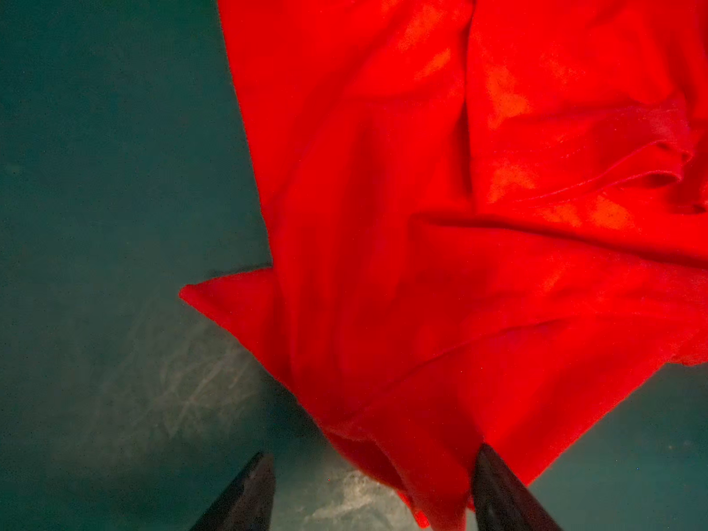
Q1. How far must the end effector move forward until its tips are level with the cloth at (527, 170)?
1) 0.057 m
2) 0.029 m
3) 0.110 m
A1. 1

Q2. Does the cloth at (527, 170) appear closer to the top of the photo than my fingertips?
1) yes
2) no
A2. 1

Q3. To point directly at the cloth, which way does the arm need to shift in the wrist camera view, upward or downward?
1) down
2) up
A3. 2

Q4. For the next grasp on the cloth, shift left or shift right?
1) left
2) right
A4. 2

